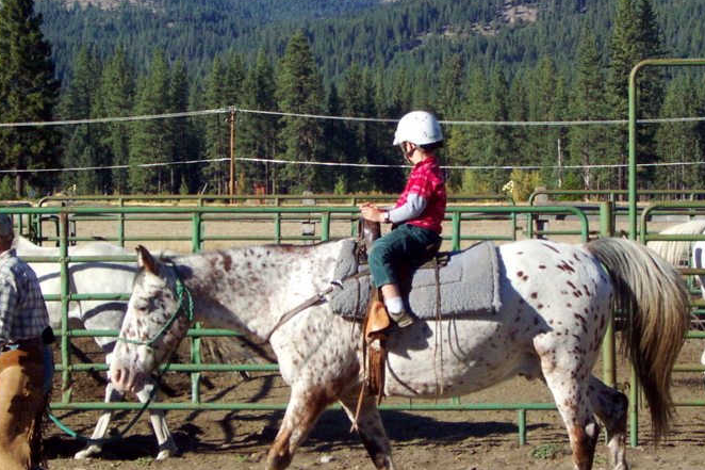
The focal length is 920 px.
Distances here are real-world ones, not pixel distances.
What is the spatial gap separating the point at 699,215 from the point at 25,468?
13418 millimetres

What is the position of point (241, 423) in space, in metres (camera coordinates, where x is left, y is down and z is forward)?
(0.90, 1.53, 7.50)

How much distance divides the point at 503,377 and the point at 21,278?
242 centimetres

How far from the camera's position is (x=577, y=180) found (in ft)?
136

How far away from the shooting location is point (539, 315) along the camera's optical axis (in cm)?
458

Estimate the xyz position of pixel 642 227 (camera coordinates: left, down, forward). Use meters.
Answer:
(-2.04, -0.05, 6.43)

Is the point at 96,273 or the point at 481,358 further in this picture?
the point at 96,273

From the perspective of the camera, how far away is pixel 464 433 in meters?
7.01

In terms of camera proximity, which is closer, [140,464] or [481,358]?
[481,358]

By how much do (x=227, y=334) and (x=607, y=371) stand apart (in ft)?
8.62

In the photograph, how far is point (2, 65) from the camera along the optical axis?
1901 inches

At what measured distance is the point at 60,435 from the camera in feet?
23.6

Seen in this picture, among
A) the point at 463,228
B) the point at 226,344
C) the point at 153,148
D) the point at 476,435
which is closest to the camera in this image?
the point at 226,344

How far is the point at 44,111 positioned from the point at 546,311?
47.7 meters

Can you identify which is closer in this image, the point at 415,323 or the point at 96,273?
the point at 415,323

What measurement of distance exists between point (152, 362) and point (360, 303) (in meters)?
1.08

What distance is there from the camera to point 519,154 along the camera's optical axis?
74.7m

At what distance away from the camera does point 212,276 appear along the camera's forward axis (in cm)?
472

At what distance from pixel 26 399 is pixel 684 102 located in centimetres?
7978

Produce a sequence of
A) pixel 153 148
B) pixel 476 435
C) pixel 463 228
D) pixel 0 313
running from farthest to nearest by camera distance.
pixel 153 148 → pixel 463 228 → pixel 476 435 → pixel 0 313

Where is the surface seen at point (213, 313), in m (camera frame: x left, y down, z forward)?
(0.71, 0.40, 4.72)

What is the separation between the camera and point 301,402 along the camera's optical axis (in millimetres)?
4527

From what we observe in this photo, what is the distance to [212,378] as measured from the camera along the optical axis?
891cm
